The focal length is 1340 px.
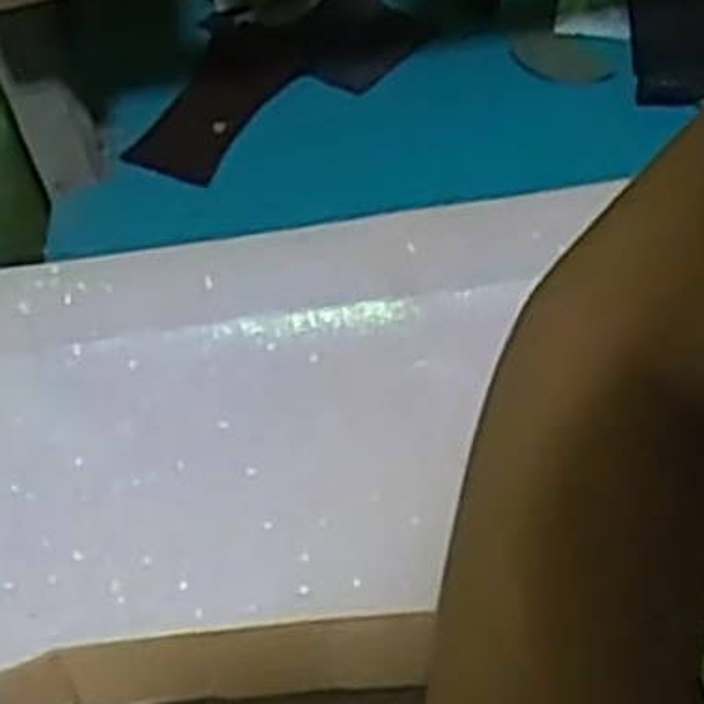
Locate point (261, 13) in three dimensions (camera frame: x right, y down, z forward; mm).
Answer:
(-68, -251, 980)

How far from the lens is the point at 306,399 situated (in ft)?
1.884

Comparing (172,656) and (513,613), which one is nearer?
(513,613)

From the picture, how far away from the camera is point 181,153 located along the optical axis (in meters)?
0.930

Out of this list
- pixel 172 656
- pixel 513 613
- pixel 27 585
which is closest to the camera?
pixel 513 613

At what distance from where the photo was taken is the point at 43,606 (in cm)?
54.3

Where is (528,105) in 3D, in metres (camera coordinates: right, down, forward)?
(0.118, -0.166, 0.885)

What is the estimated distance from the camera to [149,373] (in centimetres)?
59.0

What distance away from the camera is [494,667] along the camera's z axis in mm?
300

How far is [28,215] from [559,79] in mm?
372

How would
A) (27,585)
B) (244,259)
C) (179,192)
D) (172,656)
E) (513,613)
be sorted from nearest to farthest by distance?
(513,613)
(172,656)
(27,585)
(244,259)
(179,192)

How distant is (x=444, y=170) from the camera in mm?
880

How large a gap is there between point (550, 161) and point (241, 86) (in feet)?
0.772

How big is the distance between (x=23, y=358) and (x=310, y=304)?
0.421 ft

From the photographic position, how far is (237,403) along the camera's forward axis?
57.8 centimetres

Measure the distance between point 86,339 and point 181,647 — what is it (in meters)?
0.233

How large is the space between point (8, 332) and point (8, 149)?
1.148ft

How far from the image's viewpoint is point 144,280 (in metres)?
0.614

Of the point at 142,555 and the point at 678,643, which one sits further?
the point at 142,555

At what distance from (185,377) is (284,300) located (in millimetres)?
55

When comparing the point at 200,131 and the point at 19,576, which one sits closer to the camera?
the point at 19,576

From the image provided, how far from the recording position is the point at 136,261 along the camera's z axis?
625 mm

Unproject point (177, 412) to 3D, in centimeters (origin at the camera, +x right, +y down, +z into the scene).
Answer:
(-7.4, 2.5, 57.9)
